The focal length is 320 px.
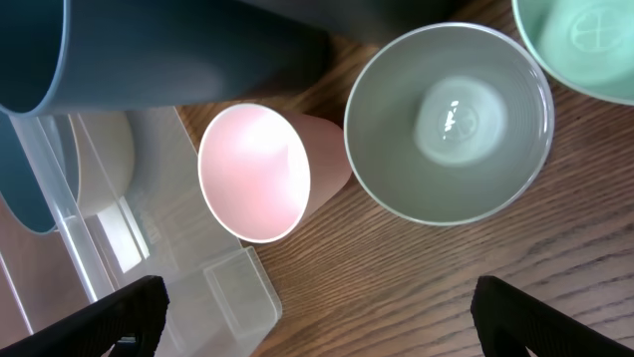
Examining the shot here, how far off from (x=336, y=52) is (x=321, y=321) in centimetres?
21.3

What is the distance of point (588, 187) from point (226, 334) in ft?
1.072

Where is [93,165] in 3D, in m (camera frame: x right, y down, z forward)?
(-0.201, -0.012, 0.287)

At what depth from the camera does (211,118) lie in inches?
11.51

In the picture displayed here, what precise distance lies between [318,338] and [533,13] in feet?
0.890

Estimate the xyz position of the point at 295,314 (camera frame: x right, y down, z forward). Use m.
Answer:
(-0.019, 0.119, 0.283)

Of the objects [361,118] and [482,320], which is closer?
[482,320]

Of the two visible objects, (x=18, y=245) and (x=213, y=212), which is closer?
(x=213, y=212)

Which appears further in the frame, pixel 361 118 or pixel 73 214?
pixel 73 214

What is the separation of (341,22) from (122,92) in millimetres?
89

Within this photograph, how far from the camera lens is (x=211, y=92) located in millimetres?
152

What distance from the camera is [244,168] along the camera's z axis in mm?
206

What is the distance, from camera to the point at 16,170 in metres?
0.343

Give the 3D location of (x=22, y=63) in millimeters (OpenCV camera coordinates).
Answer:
(-121, -47, 130)

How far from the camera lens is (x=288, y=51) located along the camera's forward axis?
0.577ft

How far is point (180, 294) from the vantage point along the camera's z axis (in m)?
0.358

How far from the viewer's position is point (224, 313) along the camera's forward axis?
1.077ft

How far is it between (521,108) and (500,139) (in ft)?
0.133

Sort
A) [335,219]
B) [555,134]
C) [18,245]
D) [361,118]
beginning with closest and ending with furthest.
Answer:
[361,118] → [555,134] → [335,219] → [18,245]

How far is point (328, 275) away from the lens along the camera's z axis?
260 millimetres

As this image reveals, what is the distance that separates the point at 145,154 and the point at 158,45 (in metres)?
0.270

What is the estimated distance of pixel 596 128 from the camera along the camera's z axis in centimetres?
16.4

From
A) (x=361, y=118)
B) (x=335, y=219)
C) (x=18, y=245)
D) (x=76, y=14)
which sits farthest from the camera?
(x=18, y=245)
